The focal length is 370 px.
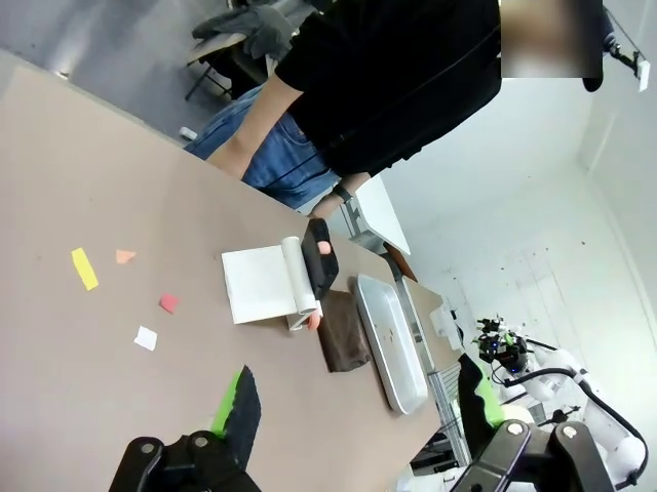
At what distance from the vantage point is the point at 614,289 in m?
2.88

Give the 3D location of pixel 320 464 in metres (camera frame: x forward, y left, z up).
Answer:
(0.481, 0.011, -0.309)

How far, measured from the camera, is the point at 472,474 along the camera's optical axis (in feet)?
0.23

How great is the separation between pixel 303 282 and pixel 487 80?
25.35 inches

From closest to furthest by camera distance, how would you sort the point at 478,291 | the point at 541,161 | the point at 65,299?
the point at 65,299, the point at 541,161, the point at 478,291

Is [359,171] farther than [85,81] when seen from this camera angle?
No

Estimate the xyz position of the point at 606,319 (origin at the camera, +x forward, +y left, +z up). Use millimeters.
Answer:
(2876, -2693, -659)

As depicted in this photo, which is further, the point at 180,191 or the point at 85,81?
the point at 85,81

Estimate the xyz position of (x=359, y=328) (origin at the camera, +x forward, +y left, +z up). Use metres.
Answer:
(0.827, -0.071, -0.174)

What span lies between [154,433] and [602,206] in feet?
13.45

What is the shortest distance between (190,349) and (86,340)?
126 mm

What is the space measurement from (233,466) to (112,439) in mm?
257

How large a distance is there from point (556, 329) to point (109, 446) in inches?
151.13

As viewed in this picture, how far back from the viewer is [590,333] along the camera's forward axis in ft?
9.65

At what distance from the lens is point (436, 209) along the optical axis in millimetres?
3915

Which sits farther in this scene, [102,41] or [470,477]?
[102,41]

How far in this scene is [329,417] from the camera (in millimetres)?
557

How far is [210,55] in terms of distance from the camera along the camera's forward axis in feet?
5.75

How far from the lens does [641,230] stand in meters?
2.40

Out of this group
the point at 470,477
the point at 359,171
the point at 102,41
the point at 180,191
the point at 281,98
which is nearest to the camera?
the point at 470,477

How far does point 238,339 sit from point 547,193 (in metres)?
3.89

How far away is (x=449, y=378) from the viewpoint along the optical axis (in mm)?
2165

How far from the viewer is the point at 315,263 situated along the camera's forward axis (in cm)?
52.4
